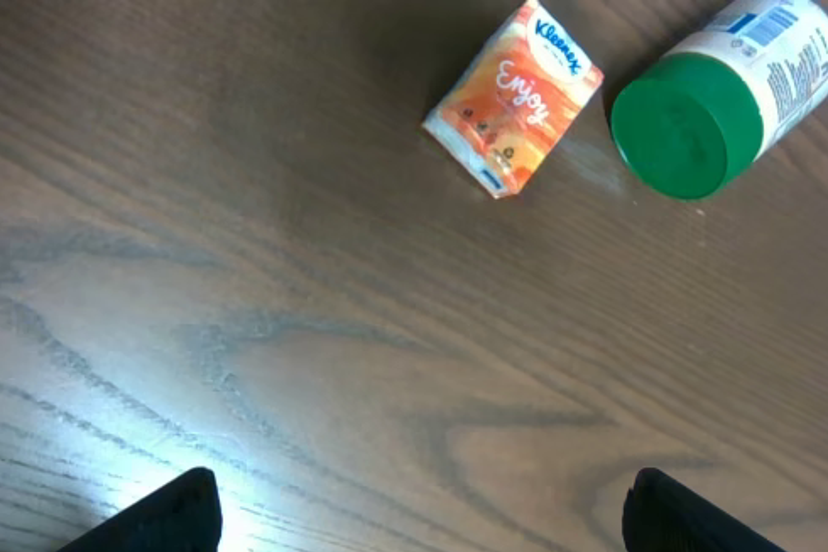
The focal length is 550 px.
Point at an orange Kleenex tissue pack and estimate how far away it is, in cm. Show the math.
Position in the image: (501, 120)
Opposite edges: (465, 164), (568, 35)
Size in pixels = √((568 - 465)² + (164 - 35)²) = 165 px
True size ≈ 7.5 cm
Depth = focal length · true size / size in pixels = 550 · 7.5 / 165 = 25.0 cm
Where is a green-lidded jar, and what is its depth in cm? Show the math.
Position in the image: (729, 92)
Opposite edges: (686, 40), (772, 144)
Size in pixels = √((772 - 686)² + (144 - 40)²) = 135 px
True size ≈ 6.1 cm
Depth = focal length · true size / size in pixels = 550 · 6.1 / 135 = 24.9 cm
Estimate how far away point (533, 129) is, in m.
0.242
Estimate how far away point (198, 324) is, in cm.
23.5
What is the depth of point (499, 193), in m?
0.256
